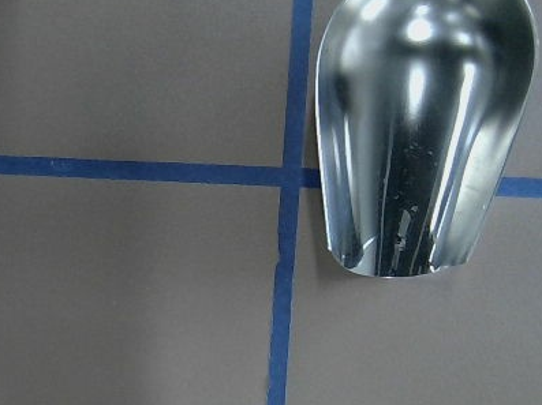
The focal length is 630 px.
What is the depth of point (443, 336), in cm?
33.7
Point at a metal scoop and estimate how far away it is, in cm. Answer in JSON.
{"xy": [429, 52], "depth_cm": 30.1}
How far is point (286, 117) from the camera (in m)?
0.331
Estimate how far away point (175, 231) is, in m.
0.339
